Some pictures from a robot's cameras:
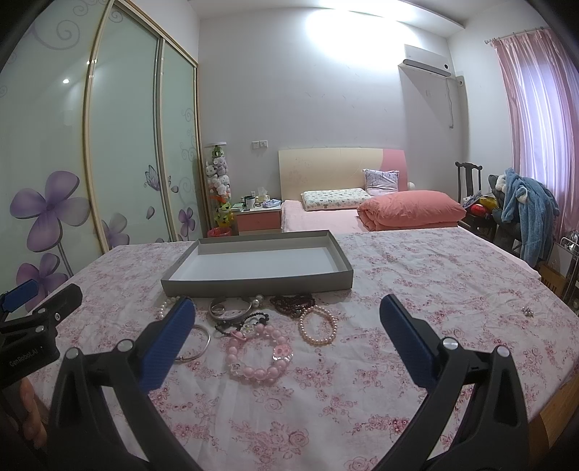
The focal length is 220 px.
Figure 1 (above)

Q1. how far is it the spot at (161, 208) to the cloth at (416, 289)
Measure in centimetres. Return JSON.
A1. {"result_cm": 173.6}

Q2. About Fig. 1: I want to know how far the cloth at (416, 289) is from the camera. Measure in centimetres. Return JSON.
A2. {"result_cm": 31.8}

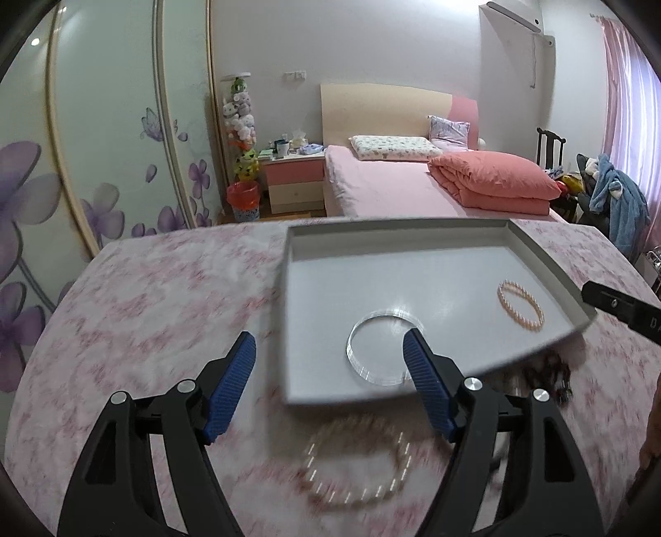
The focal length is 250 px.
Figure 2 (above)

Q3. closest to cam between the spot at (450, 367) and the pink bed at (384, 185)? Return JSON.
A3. {"result": "spot at (450, 367)"}

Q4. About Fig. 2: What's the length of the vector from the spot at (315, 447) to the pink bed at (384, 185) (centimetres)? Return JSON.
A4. {"result_cm": 131.8}

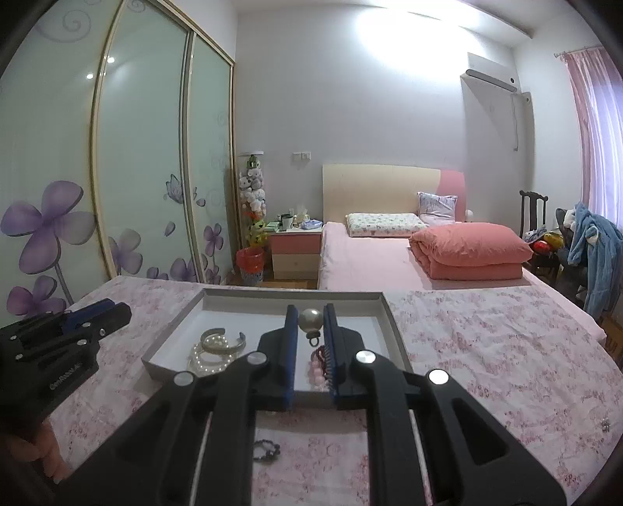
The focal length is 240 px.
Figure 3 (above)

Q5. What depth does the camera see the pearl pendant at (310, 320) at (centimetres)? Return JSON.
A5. {"result_cm": 11.7}

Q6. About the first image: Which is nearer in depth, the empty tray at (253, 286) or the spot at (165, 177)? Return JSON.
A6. {"result": "empty tray at (253, 286)"}

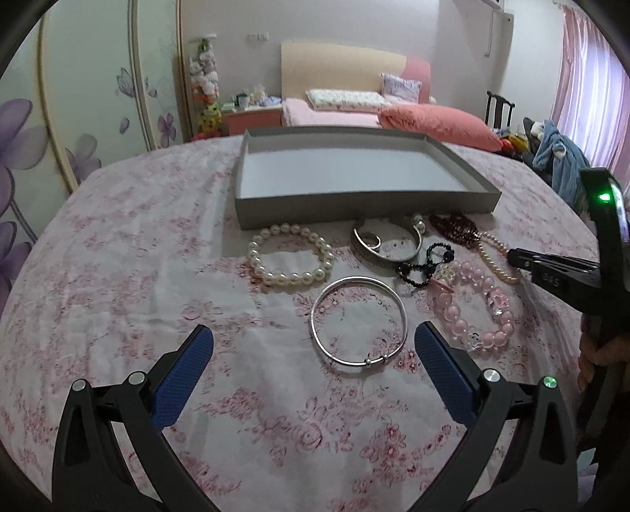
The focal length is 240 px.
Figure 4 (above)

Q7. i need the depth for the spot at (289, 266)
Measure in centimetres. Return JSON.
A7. {"result_cm": 19.1}

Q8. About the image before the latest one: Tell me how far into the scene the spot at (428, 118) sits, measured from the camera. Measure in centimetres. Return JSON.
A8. {"result_cm": 191.7}

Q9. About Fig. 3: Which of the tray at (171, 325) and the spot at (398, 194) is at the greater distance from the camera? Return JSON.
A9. {"result": "spot at (398, 194)"}

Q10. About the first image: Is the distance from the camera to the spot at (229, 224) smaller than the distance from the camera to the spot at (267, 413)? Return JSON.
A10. {"result": false}

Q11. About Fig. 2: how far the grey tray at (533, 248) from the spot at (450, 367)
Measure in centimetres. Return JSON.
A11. {"result_cm": 31.3}

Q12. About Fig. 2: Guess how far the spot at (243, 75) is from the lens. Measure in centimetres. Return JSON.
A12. {"result_cm": 145.3}

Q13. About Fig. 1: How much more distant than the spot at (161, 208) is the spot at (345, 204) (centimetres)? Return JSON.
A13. {"result_cm": 43.8}

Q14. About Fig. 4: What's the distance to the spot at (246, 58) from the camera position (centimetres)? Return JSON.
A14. {"result_cm": 152.5}

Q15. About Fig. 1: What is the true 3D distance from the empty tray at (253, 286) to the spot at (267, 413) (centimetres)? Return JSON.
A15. {"result_cm": 20.3}

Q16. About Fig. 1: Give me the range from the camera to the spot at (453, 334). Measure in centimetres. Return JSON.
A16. {"result_cm": 20.9}

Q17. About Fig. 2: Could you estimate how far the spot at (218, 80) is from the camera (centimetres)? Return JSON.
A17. {"result_cm": 151.0}

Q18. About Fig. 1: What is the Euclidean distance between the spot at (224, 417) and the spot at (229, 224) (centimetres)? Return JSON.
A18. {"result_cm": 225.2}

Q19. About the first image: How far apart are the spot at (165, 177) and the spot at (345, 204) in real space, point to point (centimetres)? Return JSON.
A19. {"result_cm": 155.6}

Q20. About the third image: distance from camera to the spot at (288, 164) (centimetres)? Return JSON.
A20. {"result_cm": 220.2}

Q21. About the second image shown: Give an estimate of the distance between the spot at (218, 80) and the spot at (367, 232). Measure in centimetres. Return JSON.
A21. {"result_cm": 213.5}

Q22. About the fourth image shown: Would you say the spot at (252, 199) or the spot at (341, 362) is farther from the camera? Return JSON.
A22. {"result": "spot at (252, 199)"}

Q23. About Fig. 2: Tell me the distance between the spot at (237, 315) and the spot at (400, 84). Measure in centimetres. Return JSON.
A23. {"result_cm": 229.7}

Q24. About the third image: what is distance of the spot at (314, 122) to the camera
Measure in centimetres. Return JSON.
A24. {"result_cm": 205.3}

